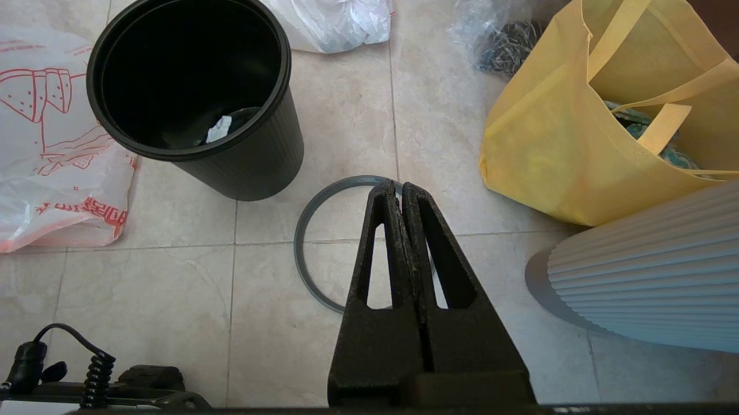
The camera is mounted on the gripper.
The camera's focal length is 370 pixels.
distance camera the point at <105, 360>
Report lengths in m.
0.382
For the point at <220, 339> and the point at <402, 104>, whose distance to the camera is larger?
point at <402, 104>
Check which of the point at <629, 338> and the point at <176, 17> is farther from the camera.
point at <629, 338>
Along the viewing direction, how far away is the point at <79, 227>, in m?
0.651
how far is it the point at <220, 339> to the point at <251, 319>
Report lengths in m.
0.061
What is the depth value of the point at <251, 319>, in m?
0.637
